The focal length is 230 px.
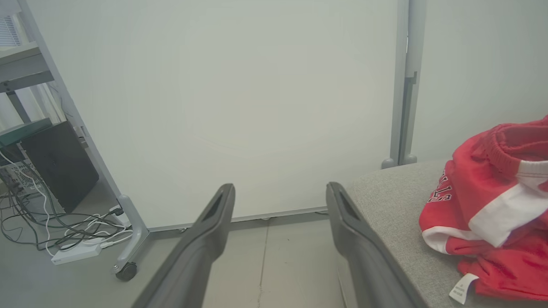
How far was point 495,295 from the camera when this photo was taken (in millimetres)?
181

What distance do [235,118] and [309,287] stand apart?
54.7 centimetres

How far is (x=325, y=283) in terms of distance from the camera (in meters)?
0.623

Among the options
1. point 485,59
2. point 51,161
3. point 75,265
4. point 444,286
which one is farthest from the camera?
point 51,161

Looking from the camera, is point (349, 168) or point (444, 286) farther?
point (349, 168)

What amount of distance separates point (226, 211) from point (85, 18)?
0.794 metres

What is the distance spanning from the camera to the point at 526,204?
0.613 feet

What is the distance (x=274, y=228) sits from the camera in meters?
0.878

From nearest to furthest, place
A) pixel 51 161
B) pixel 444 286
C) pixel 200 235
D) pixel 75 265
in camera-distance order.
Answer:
pixel 200 235
pixel 444 286
pixel 75 265
pixel 51 161

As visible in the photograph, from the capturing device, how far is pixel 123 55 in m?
0.638

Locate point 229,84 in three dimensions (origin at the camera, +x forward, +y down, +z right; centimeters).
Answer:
(66.6, -19.9, -12.7)

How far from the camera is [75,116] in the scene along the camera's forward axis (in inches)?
27.35

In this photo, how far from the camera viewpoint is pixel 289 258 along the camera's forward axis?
28.76 inches

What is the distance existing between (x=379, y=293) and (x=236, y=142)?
69.9 centimetres

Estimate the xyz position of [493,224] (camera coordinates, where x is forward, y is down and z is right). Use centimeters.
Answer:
(19.4, 6.4, 20.3)

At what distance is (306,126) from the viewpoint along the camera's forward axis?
71.2 centimetres

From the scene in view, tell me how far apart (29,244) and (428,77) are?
1.816 meters

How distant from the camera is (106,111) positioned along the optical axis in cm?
70.1

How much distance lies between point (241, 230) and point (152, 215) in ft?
1.134

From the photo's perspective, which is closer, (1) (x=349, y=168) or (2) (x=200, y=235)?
(2) (x=200, y=235)

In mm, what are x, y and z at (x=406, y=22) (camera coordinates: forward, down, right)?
(600, -345, 348)

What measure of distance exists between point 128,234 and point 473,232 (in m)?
1.197

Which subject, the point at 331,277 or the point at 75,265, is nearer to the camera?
the point at 331,277
